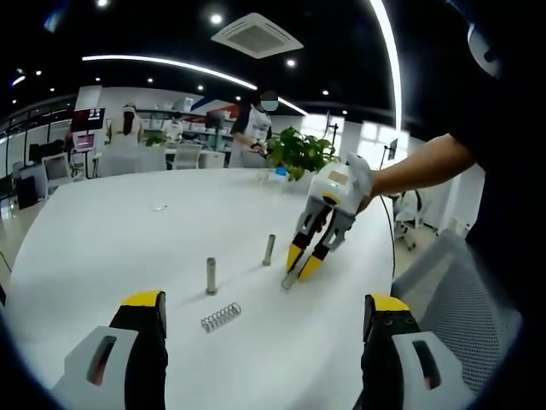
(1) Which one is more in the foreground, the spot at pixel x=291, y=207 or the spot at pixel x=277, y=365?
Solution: spot at pixel x=277, y=365
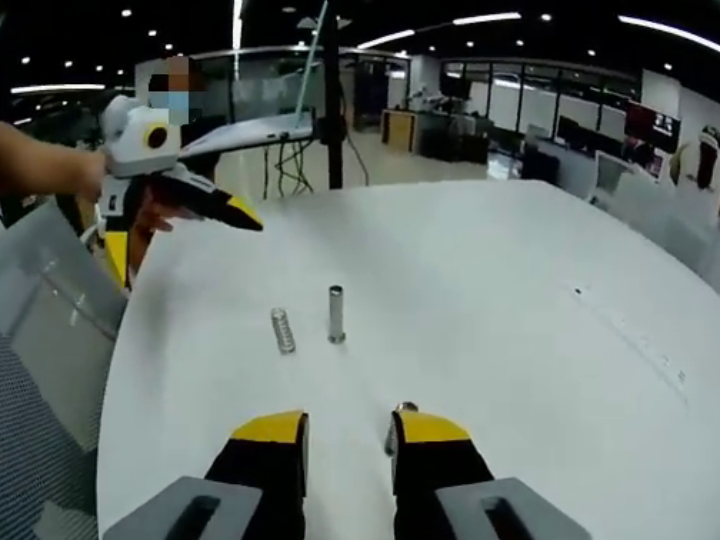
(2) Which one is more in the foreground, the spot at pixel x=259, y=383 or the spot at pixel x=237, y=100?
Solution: spot at pixel x=259, y=383
